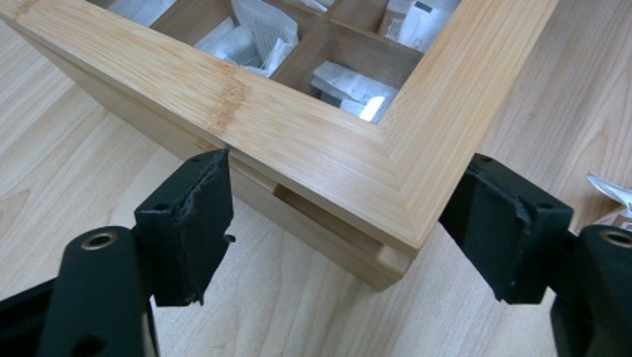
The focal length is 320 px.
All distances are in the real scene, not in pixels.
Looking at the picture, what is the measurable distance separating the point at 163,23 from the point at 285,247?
0.428 feet

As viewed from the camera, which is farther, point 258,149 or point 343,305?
point 343,305

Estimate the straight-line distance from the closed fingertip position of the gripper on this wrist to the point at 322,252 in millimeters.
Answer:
68

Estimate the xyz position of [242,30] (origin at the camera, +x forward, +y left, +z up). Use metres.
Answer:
(0.179, 0.040, 0.082)

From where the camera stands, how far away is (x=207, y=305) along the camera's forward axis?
0.564 ft

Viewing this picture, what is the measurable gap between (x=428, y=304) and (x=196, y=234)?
0.430ft

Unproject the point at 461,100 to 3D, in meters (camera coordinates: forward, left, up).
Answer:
(0.088, -0.040, 0.021)

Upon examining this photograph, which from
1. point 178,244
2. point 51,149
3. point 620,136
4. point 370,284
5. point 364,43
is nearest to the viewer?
point 178,244

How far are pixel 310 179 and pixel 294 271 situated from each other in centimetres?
10.2

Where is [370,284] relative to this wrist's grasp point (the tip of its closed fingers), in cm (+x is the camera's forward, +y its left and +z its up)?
(5.3, -1.8, -4.8)

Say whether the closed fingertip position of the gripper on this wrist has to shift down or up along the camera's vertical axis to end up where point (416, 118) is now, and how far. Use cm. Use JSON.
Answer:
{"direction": "up", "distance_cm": 2.3}

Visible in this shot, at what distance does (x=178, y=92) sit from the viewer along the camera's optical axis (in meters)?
0.107

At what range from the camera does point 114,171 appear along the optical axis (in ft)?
0.690

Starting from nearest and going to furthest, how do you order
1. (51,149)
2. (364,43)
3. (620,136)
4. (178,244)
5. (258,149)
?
(178,244) < (258,149) < (364,43) < (620,136) < (51,149)

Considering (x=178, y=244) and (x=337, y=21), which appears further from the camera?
(x=337, y=21)

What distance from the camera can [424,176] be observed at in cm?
8.1

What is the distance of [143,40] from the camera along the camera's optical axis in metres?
0.120

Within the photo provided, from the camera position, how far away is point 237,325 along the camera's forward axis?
0.547ft

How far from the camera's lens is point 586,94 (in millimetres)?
199

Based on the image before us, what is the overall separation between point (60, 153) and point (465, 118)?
0.254 meters

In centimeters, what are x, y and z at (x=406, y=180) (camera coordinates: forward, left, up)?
(8.1, -2.3, -0.1)

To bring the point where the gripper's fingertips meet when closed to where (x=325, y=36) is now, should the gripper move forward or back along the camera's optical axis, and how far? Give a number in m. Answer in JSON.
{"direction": "forward", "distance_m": 0.034}

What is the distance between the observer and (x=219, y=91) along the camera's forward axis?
0.343 ft

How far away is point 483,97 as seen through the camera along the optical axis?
8.7 cm

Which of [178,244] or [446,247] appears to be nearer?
[178,244]

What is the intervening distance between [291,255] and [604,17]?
0.266m

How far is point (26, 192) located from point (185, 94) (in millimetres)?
185
